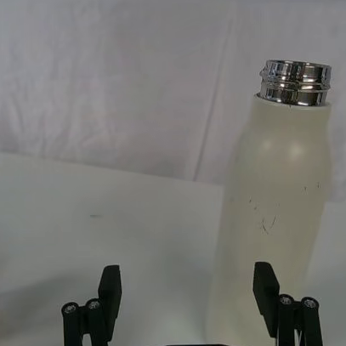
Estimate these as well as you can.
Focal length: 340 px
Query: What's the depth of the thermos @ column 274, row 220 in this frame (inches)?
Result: 8.2 inches
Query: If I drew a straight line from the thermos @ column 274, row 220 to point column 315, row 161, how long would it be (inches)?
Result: 1.7 inches
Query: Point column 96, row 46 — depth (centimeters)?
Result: 60.0 centimeters
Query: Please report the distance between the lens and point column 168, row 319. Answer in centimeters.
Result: 30.1 centimeters
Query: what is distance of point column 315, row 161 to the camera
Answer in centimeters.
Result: 19.6 centimeters
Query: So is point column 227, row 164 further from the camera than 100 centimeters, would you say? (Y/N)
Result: N
